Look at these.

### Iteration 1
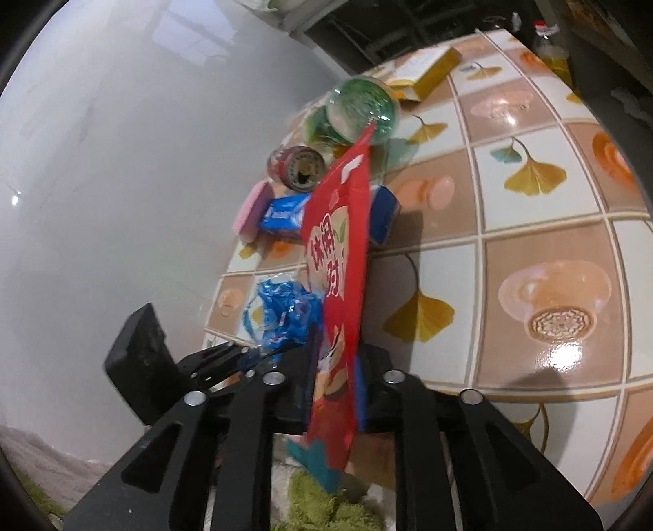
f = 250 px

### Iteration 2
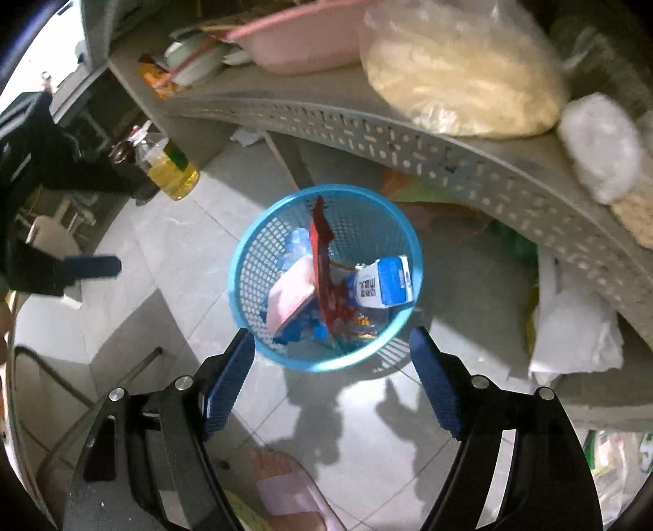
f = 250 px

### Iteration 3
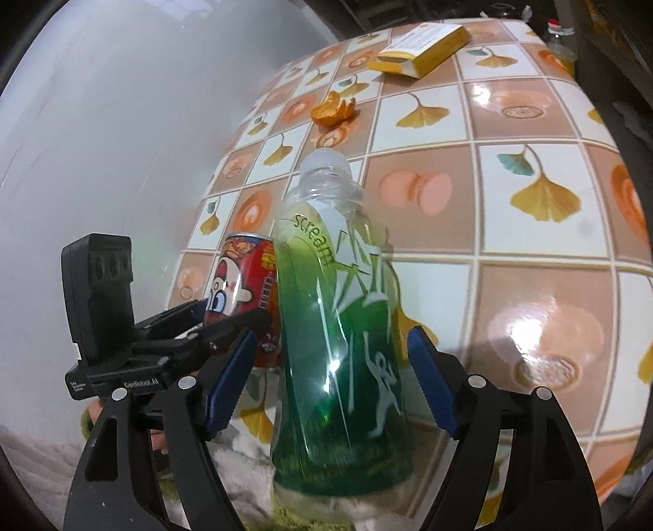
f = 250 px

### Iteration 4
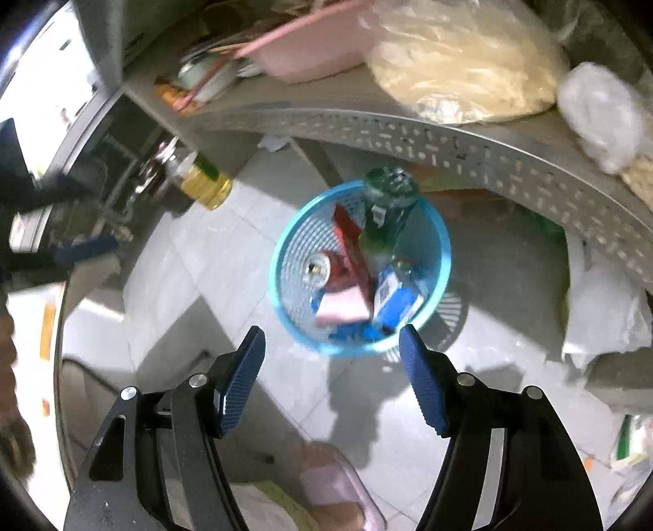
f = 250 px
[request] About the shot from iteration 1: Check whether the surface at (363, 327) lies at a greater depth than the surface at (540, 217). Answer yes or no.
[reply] yes
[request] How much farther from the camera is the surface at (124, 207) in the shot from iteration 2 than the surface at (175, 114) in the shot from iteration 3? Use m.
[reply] 0.690 m
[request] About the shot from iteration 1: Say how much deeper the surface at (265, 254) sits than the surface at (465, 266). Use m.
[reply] about 0.177 m
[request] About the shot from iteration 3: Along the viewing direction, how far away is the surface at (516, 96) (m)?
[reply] about 0.138 m
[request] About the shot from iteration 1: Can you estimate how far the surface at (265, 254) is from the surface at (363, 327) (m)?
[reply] about 0.187 m
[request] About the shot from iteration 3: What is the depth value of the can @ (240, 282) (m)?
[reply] about 0.151 m
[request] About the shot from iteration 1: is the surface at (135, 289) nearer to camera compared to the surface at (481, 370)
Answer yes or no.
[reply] no
